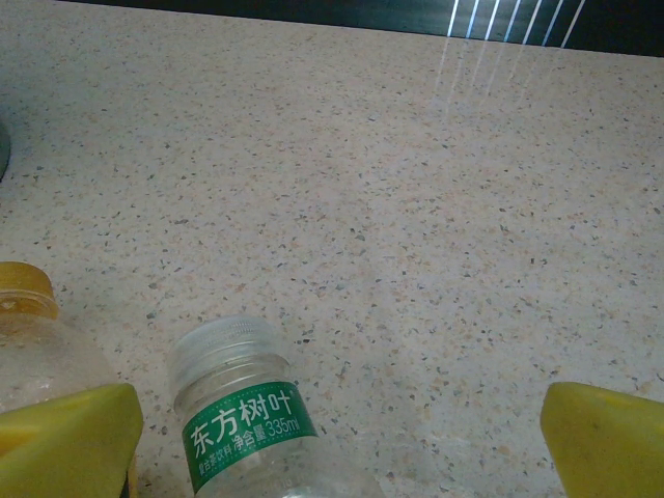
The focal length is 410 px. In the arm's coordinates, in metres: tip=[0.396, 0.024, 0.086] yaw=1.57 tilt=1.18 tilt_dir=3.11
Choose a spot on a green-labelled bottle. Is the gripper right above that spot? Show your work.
Green-labelled bottle: pixel (244, 416)
Spot straight below the gripper: (333, 445)
Offset right in the image ≈ -0.026 m
Offset up in the image ≈ 0.006 m
Image right, in the arm's axes = (cos(yaw), sin(yaw)) = (cos(1.57), sin(1.57)) = (0.001, 1.000)
Image up, in the arm's axes = (-sin(yaw), cos(yaw)) = (-1.000, 0.001)
Move = offset right × image right + offset up × image up = -0.026 × (0.001, 1.000) + 0.006 × (-1.000, 0.001) = (-0.006, -0.026) m
Goal = tip + move = (0.396, 0.024) + (-0.006, -0.026) = (0.390, -0.002) m
Distance to move = √((-0.006)² + (-0.026)²) = 0.027 m
Lined up (within 0.02 m)? 0.027 ≥ 0.02, so no
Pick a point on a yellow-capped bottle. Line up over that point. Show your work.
Yellow-capped bottle: pixel (31, 342)
Spot straight below the gripper: (333, 445)
Offset right in the image ≈ -0.097 m
Offset up in the image ≈ 0.029 m
Image right, in the arm's axes = (cos(yaw), sin(yaw)) = (cos(1.57), sin(1.57)) = (0.001, 1.000)
Image up, in the arm's axes = (-sin(yaw), cos(yaw)) = (-1.000, 0.001)
Move = offset right × image right + offset up × image up = -0.097 × (0.001, 1.000) + 0.029 × (-1.000, 0.001) = (-0.029, -0.097) m
Goal = tip + move = (0.396, 0.024) + (-0.029, -0.097) = (0.367, -0.073) m
Distance to move = √((-0.029)² + (-0.097)²) = 0.101 m
Lined up before the move (within 0.02 m)? 0.101 ≥ 0.02, so no
